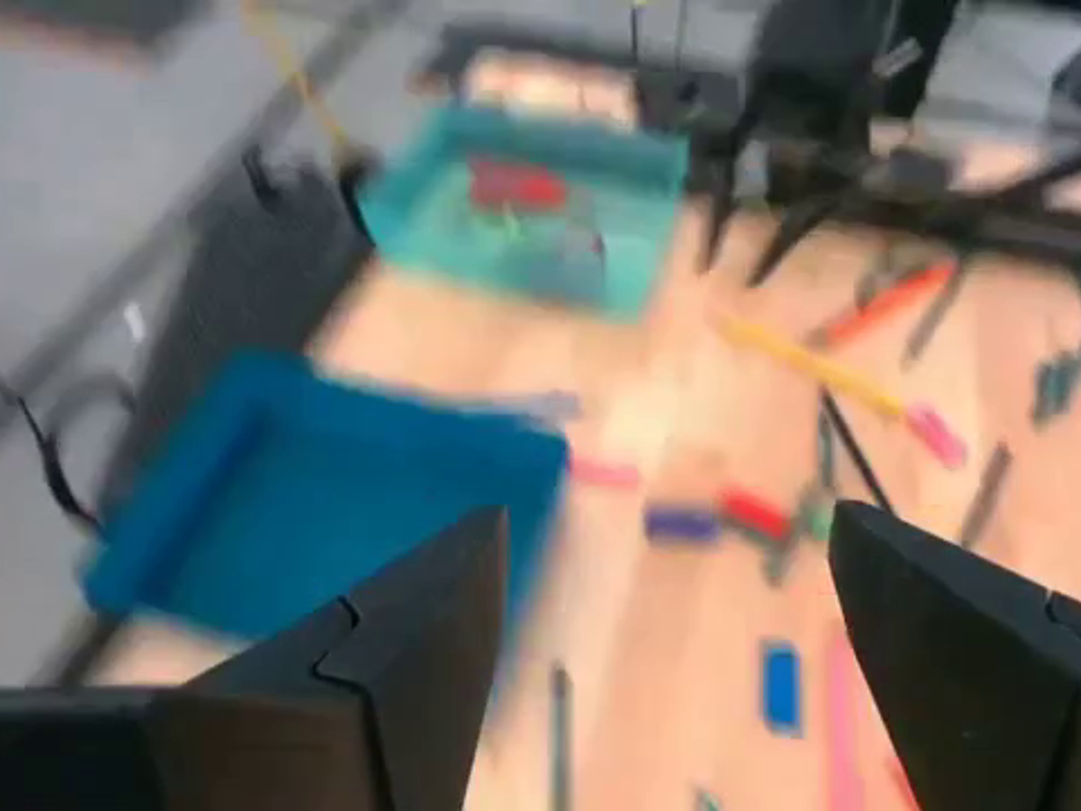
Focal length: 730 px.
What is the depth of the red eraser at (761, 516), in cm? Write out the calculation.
Actual size ≈ 5.3 cm
Edges: (720, 496), (789, 530)
Size in the image = √((789 − 720)² + (530 − 496)²) = 77 px
Depth = focal length × actual size ÷ size in the image = 730 × 5.3 ÷ 77 = 50.2 cm
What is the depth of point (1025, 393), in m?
0.596
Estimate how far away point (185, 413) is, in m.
0.907
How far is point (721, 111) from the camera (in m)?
0.428
